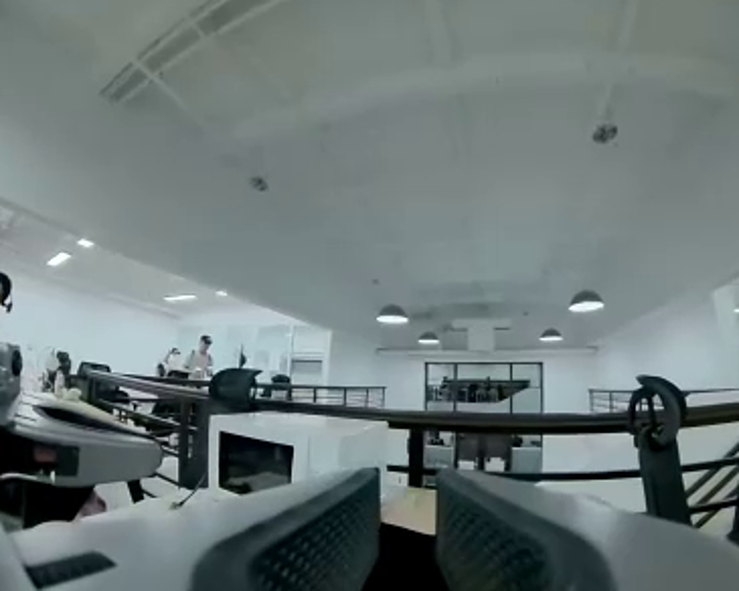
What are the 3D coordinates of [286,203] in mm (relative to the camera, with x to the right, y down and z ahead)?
(-1039, -1145, 3738)

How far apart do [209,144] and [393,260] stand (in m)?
3.072

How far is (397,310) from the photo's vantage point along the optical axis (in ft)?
15.582

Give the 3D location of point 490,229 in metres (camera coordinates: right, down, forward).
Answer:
(1.651, -0.926, 3.963)

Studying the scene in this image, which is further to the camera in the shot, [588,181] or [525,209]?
[525,209]

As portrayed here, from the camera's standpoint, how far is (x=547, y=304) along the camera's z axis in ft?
18.082

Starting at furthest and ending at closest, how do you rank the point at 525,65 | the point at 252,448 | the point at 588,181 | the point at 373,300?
the point at 373,300 → the point at 588,181 → the point at 525,65 → the point at 252,448

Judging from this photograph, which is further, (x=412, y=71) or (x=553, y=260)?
(x=553, y=260)

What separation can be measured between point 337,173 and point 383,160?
55.0 centimetres

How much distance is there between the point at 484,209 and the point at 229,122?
9.931ft

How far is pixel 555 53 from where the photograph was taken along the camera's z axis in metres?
1.833

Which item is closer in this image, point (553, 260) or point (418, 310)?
point (553, 260)

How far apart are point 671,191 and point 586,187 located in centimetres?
108.9

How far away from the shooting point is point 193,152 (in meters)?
2.648

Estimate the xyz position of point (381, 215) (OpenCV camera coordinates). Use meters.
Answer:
(0.149, -1.056, 3.987)

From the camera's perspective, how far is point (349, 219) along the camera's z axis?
4084mm

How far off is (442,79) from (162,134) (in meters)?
2.494

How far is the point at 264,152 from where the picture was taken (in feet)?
10.120

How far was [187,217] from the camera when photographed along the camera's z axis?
2969mm

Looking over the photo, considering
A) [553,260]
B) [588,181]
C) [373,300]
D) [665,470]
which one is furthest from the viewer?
[373,300]

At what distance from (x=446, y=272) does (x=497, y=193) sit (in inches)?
77.37

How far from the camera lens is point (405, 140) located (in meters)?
2.933

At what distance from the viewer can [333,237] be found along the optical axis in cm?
445.0
